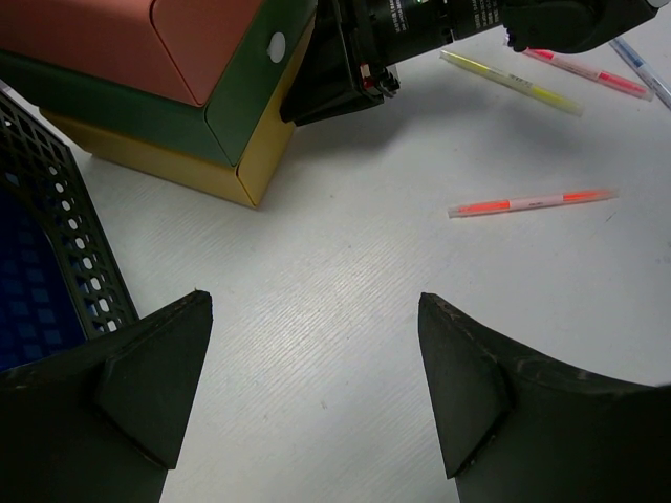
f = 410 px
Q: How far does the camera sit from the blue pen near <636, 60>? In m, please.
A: 0.413 meters
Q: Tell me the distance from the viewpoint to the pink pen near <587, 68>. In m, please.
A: 0.418 meters
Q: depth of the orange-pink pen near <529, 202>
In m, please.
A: 0.373 meters
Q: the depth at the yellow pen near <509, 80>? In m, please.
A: 0.418 meters
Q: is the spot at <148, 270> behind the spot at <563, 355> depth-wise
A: yep
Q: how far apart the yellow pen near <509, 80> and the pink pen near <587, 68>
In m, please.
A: 0.082 meters
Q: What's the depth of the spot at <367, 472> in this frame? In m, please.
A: 0.317 meters
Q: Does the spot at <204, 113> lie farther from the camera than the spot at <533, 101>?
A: nope
